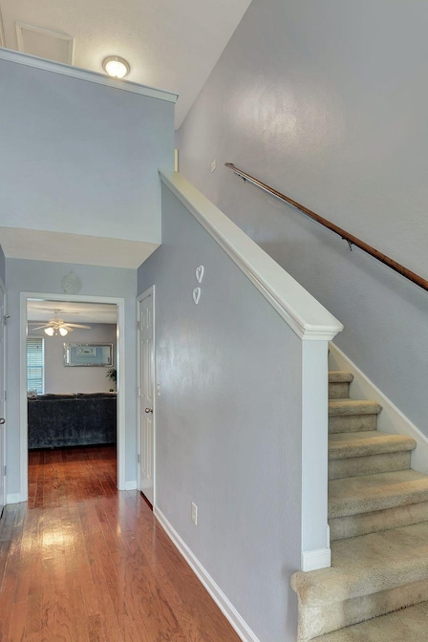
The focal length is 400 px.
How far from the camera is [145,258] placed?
398 cm

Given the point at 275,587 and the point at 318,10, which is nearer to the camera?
the point at 275,587

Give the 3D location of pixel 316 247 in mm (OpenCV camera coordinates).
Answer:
(809, -557, 3191)

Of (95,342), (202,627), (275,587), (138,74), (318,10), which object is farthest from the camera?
(95,342)

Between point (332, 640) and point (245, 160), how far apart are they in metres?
4.21

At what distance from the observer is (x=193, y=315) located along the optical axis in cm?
266

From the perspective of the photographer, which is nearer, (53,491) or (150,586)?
(150,586)

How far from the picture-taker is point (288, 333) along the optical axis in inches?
63.4

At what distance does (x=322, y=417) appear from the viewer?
1525 millimetres

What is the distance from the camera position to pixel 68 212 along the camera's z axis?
3.22 meters

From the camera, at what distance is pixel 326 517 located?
150 centimetres

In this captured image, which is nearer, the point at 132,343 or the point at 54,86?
the point at 54,86

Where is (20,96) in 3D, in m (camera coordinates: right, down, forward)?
(-1.45, -1.66, 3.17)

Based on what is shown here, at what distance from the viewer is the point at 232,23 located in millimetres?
4630

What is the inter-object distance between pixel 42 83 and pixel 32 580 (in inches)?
140

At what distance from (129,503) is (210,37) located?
203 inches

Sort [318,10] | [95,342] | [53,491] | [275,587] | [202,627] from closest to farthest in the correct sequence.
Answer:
[275,587], [202,627], [318,10], [53,491], [95,342]

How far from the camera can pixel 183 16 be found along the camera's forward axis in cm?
451

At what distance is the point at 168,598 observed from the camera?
7.13 feet

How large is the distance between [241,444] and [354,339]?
125 cm

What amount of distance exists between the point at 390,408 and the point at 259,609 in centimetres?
139

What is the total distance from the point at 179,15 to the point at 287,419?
4.65m

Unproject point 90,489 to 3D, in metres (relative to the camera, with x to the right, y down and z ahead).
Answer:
(-1.36, 1.87, 4.22)
